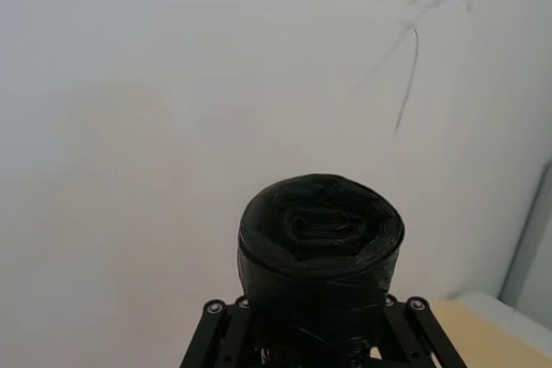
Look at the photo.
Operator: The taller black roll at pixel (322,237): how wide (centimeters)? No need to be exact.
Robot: 5
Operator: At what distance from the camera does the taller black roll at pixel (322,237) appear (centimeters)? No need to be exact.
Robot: 13
